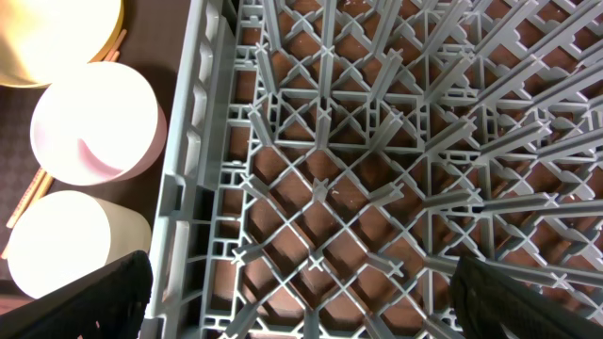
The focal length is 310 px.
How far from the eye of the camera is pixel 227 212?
0.299 metres

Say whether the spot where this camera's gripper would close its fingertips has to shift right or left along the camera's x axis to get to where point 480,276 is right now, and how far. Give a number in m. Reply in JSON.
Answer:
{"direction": "right", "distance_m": 0.049}

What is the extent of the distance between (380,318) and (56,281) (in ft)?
0.845

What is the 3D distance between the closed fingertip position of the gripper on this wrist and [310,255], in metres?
0.198

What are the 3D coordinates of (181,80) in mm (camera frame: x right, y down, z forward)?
(-87, -65, 227)

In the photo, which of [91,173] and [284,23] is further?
[284,23]

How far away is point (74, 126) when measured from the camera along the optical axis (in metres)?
0.305

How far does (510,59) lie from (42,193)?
1.669ft

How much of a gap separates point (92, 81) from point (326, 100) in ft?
0.752

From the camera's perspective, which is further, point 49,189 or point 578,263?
point 49,189

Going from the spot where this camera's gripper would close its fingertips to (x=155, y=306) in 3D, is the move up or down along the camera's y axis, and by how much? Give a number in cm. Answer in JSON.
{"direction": "down", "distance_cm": 5.7}

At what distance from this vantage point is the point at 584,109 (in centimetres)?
30.1

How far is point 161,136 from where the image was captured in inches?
11.45

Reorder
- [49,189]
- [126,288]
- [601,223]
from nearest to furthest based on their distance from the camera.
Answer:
[126,288] → [601,223] → [49,189]

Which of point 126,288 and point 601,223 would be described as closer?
point 126,288

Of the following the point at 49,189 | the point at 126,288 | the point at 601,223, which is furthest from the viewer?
the point at 49,189

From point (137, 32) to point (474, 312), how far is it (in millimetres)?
402

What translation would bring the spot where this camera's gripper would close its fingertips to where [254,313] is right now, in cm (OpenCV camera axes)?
(-3.7, 8.9, 16.5)

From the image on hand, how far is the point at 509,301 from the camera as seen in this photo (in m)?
0.071

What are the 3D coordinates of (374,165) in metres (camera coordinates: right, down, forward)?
(0.075, -0.003, 0.304)

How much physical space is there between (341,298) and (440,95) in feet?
0.704

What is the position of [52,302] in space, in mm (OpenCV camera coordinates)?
(-53, 29, 65)

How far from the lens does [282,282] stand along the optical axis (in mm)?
281

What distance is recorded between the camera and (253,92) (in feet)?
1.062

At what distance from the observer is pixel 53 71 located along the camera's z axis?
338 mm

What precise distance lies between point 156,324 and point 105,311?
0.166 metres

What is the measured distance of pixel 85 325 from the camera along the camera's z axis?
6.6 cm
